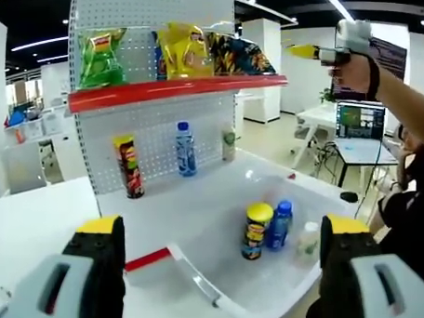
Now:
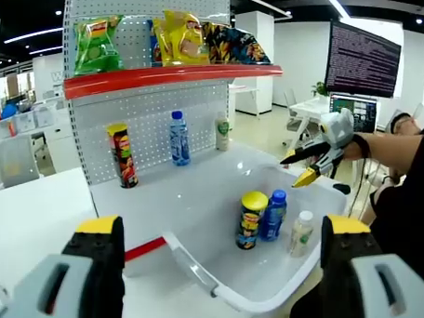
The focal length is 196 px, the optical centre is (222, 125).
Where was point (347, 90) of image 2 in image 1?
[353, 97]
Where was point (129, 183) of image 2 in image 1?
[135, 194]
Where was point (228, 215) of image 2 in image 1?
[233, 225]
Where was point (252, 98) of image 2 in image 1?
[260, 105]
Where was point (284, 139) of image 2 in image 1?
[292, 147]
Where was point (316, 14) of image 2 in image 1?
[321, 19]
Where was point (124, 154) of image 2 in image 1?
[130, 166]
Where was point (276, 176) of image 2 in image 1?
[282, 186]
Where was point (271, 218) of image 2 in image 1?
[277, 228]
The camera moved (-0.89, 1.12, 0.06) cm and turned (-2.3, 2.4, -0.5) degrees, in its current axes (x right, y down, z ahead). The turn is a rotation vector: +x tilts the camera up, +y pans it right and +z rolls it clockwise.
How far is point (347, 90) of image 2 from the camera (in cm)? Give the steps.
Same point in image 1: (353, 97)
Lens distortion: too large to triangulate
Depth by eye ~ 86.7 cm
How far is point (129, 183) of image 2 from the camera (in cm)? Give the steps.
Same point in image 1: (135, 194)
Lens distortion: too large to triangulate
Depth by eye ~ 57.3 cm
